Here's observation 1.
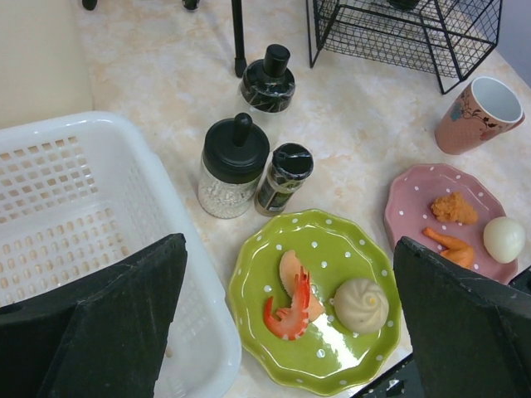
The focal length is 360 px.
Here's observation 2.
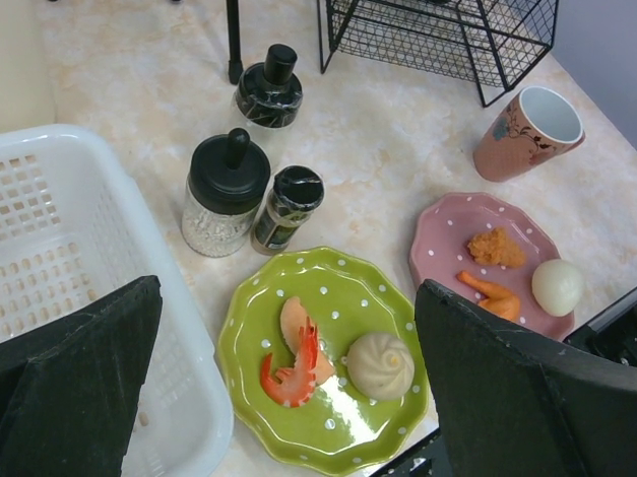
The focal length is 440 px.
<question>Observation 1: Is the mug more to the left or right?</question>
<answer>Right.</answer>
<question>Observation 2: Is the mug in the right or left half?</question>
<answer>Right.</answer>
